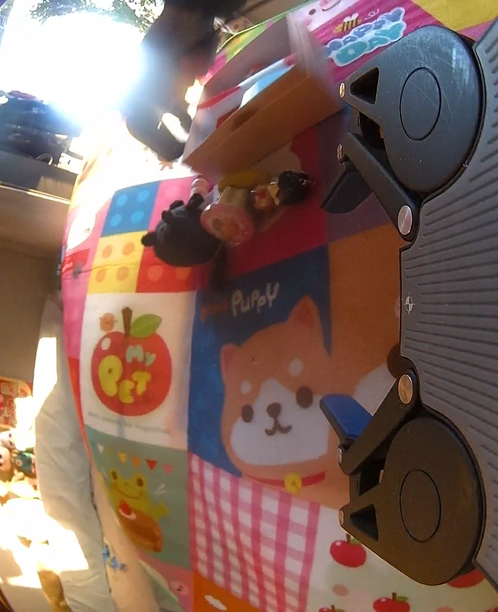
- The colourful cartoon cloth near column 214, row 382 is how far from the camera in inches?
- Estimated at 11.6 in.
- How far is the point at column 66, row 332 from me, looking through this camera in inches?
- It's 16.3 in away.
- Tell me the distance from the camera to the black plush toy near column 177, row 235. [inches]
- Depth: 11.7 in.
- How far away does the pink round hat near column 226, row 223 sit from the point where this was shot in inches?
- Its depth is about 10.8 in.
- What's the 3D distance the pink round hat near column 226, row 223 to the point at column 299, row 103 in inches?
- Looks like 5.7 in.
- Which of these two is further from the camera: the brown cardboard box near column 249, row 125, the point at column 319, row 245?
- The brown cardboard box near column 249, row 125 is further.
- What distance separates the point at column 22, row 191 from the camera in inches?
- It's about 30.0 in away.
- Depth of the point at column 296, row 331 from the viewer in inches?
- Approximately 8.9 in.
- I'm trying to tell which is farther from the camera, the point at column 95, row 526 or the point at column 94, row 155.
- The point at column 95, row 526, I'd say.
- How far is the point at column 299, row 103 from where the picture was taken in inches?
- 8.9 in from the camera.
